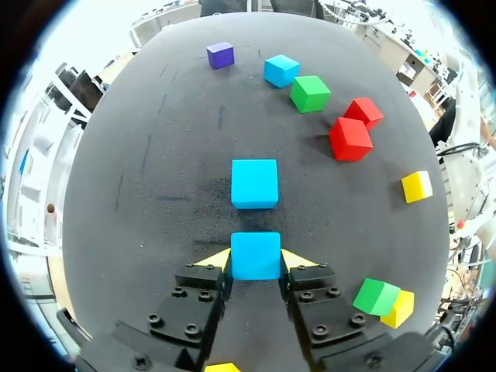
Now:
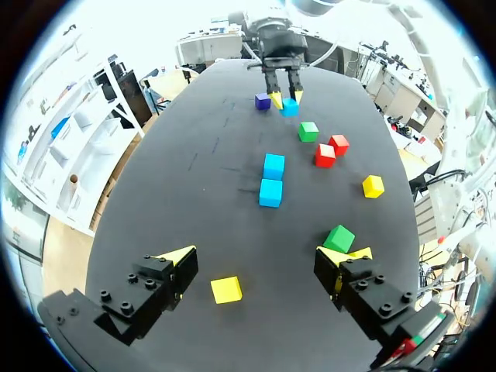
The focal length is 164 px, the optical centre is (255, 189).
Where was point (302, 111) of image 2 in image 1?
hidden
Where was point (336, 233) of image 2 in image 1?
[379, 297]
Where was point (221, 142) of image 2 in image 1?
[154, 144]
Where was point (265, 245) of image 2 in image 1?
[262, 329]
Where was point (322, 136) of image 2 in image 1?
[332, 100]
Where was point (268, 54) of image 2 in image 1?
moved
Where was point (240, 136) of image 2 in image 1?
[185, 123]
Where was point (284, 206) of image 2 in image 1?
hidden
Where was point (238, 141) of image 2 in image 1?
[181, 134]
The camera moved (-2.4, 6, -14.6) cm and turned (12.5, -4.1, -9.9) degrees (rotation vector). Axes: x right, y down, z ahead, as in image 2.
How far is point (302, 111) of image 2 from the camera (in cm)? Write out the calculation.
Same point in image 1: hidden, so can't triangulate
Depth by eye ≈ 36.6 cm
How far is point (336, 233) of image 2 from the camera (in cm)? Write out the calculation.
Same point in image 1: (379, 297)
Lens distortion: too large to triangulate
Depth by eye ≈ 19.6 cm
